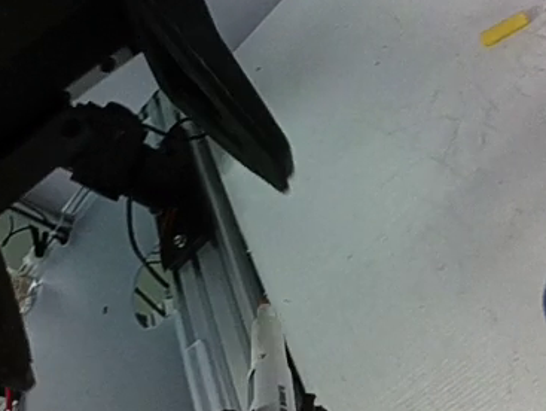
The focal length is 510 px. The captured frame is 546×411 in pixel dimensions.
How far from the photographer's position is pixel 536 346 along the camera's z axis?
26.4 centimetres

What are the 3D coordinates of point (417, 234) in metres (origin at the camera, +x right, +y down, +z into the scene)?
(0.103, 0.021, 0.356)

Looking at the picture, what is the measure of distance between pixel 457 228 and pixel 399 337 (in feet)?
0.273

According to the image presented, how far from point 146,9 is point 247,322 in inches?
13.55

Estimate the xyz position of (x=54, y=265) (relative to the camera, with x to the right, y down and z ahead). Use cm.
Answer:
(-35.0, 10.0, 77.0)

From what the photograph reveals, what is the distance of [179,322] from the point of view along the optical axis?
488 mm

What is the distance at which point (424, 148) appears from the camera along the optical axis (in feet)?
1.253

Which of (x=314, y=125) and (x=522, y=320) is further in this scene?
(x=314, y=125)

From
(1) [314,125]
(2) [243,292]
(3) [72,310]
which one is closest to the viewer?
(2) [243,292]

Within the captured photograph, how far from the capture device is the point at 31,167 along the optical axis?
15.5 centimetres

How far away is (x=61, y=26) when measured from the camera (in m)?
0.141

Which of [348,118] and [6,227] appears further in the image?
[6,227]

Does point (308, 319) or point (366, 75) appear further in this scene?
point (366, 75)

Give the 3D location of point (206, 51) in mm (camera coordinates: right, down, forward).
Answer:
(-15, -35, 113)

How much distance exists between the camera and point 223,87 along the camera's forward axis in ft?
0.369

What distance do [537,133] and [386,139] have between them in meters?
0.132

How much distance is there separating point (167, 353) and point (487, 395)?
31.2 cm

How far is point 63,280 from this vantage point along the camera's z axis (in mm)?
720

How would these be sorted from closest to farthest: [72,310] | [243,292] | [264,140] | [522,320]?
[264,140] → [522,320] → [243,292] → [72,310]

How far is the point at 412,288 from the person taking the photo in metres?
0.341

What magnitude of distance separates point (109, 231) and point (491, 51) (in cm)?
52.2

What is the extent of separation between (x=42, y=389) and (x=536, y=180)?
65.9 centimetres

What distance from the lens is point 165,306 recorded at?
0.514 meters
